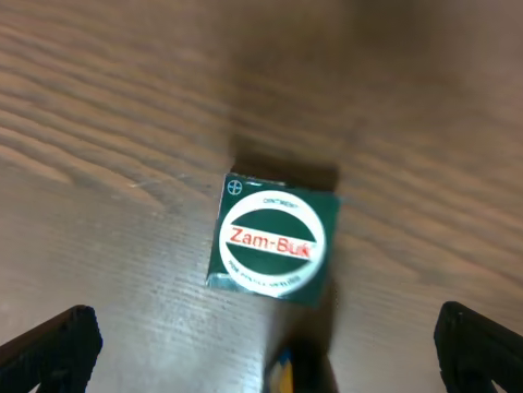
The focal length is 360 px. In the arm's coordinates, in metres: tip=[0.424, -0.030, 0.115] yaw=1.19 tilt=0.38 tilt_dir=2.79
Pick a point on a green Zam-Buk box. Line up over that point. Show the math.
Green Zam-Buk box: at (272, 236)
Going straight down, the gripper lands at: (258, 248)
Offset right in the image ≈ 0.008 m
Offset up in the image ≈ 0.007 m
Image right, in the arm's axes = (cos(yaw), sin(yaw)) = (cos(1.19), sin(1.19)) = (0.372, 0.928)
Image up, in the arm's axes = (-sin(yaw), cos(yaw)) = (-0.928, 0.372)
Move = offset right × image right + offset up × image up = 0.008 × (0.372, 0.928) + 0.007 × (-0.928, 0.372) = (-0.004, 0.010) m
Goal = tip + move = (0.424, -0.030) + (-0.004, 0.010) = (0.420, -0.020) m
Distance to move = √((-0.004)² + 0.010²) = 0.011 m
Lined up to begin with (within 0.02 m)? 0.011 < 0.02, so yes
